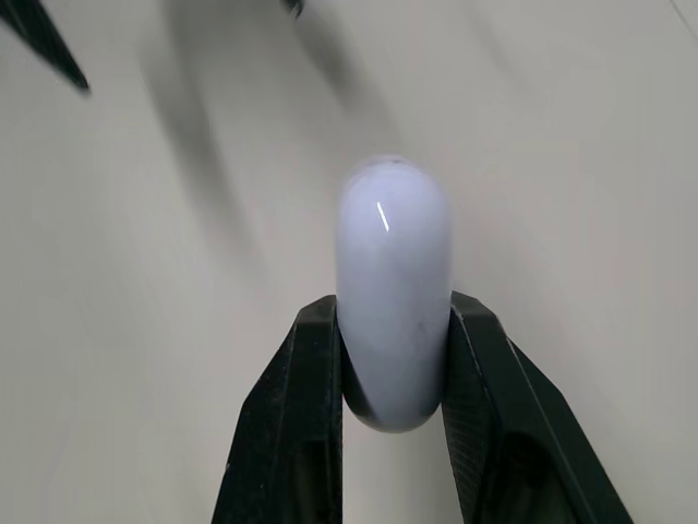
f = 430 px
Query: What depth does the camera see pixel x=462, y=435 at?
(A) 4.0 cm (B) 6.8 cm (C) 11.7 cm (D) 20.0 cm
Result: B
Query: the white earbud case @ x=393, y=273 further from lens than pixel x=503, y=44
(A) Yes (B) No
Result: B
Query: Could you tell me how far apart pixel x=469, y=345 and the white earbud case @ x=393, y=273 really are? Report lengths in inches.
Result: 0.7 in
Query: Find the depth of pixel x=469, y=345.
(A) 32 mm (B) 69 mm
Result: B
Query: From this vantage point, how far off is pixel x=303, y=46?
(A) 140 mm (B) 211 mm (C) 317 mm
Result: B
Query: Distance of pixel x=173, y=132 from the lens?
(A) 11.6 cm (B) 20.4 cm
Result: B
